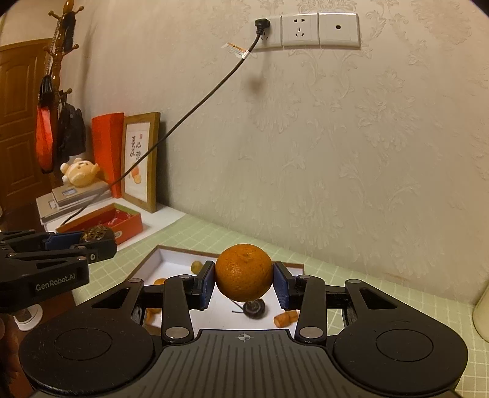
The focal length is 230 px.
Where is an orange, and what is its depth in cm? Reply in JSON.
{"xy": [244, 272], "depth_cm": 12.7}
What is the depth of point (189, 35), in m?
0.54
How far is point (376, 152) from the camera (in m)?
0.40
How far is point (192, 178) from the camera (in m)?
0.72
